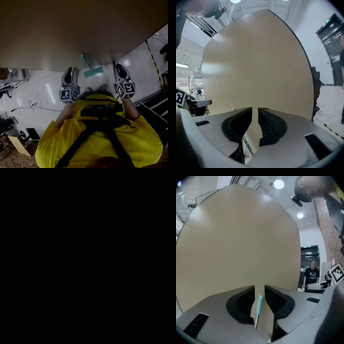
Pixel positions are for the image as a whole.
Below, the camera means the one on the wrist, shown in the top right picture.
The distance from the camera to point column 234, row 56 minus the distance to point column 285, row 83 comes out to 4 centimeters.
Comparing point column 209, row 91 and point column 301, row 86, the more distant object is point column 209, row 91.
The depth of point column 295, row 95 is 20 centimeters.
